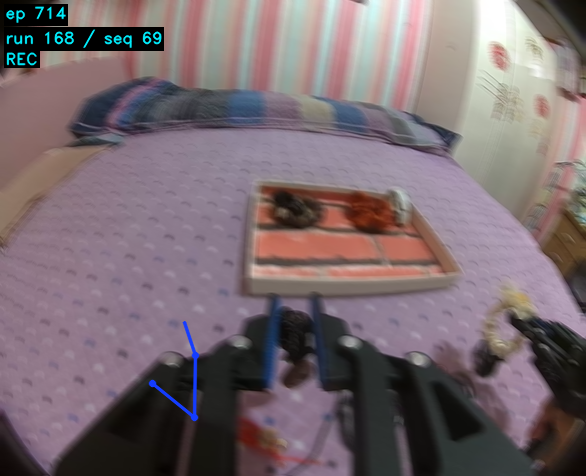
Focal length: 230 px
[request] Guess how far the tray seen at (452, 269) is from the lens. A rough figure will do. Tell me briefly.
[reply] Depth: 31 cm.
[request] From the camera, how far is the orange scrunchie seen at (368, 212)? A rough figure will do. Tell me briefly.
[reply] Maybe 40 cm.
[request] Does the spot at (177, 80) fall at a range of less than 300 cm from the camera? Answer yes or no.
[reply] Yes
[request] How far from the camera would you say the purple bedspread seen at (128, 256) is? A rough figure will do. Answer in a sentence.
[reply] It's roughly 28 cm from the lens.
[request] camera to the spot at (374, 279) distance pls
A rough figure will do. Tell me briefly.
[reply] 27 cm from the camera.
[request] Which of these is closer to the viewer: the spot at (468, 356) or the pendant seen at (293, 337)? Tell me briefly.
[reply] Closer: the pendant seen at (293, 337)
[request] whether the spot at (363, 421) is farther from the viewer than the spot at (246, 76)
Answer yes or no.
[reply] No
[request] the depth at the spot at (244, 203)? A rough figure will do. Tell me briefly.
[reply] 42 cm or so.
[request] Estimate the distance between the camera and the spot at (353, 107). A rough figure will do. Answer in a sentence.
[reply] It's 102 cm away.
